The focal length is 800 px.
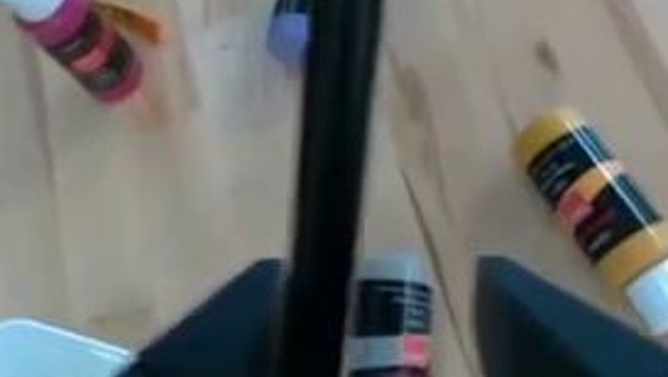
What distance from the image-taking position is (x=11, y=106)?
17.46 inches

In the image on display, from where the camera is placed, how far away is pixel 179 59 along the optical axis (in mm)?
430

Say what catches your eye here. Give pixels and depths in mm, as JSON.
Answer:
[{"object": "paintbrush", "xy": [331, 170], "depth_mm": 84}]

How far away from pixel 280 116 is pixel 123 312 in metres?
0.123

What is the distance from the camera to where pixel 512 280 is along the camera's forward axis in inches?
3.83

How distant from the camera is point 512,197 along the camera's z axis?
0.363 m

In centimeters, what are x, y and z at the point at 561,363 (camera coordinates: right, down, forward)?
(2.2, 1.7, 7.9)

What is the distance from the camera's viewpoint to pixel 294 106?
40.4 centimetres

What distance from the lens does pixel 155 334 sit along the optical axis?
377 millimetres

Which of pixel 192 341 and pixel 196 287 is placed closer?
pixel 192 341

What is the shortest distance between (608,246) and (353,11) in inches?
10.33

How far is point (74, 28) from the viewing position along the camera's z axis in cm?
37.1

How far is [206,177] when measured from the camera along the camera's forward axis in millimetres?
401

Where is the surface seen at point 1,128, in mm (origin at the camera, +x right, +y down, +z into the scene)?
(-186, -34, 440)

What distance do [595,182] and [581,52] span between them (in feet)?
0.280

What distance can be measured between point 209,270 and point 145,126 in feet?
0.296

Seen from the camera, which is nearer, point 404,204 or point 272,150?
point 404,204

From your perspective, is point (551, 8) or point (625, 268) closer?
point (625, 268)
